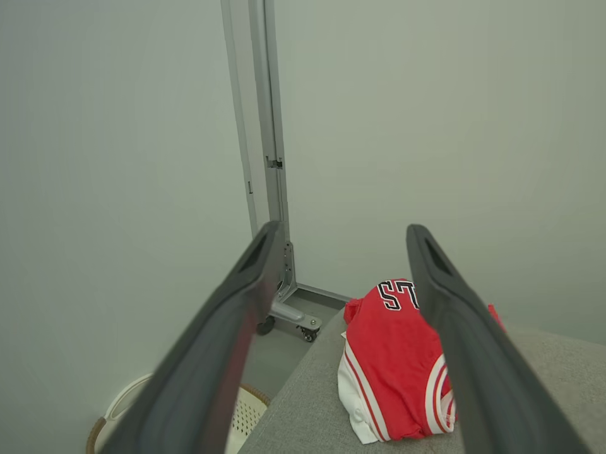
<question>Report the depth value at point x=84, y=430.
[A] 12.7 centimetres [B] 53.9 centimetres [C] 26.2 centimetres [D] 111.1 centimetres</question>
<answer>B</answer>
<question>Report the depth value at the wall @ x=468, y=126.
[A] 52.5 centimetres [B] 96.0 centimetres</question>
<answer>A</answer>
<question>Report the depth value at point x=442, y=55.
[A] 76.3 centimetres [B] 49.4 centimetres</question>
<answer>B</answer>
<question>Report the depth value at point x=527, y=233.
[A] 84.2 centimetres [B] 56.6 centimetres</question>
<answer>B</answer>
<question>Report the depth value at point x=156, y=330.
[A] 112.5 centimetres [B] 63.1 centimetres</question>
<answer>B</answer>
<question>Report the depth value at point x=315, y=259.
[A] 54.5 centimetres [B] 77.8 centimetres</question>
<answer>B</answer>
